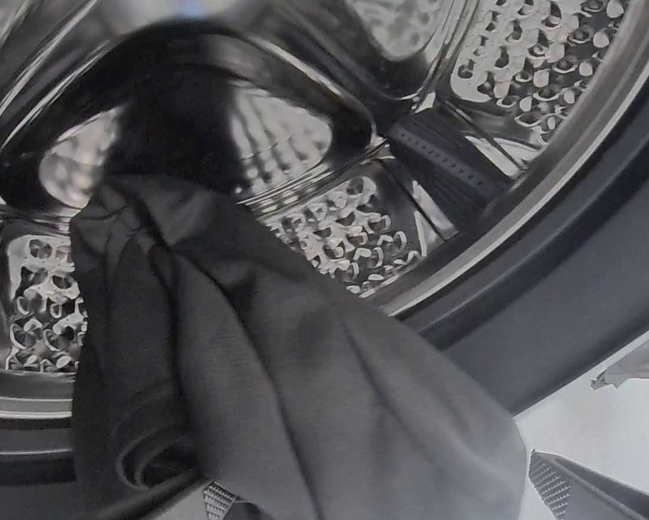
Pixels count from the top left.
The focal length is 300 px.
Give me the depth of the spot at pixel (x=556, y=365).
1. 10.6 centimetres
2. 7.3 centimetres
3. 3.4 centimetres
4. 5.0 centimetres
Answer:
1.
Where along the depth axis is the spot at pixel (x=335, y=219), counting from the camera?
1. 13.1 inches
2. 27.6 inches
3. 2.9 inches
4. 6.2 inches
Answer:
1.
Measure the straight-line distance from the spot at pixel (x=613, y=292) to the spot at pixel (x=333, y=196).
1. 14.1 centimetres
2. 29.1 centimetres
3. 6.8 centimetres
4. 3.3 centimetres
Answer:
2.
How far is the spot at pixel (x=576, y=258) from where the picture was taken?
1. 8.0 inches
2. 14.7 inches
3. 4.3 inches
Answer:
3.
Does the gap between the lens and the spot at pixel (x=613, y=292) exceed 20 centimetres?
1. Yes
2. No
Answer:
2.
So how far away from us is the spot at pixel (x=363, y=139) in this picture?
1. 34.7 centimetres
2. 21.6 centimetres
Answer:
1.
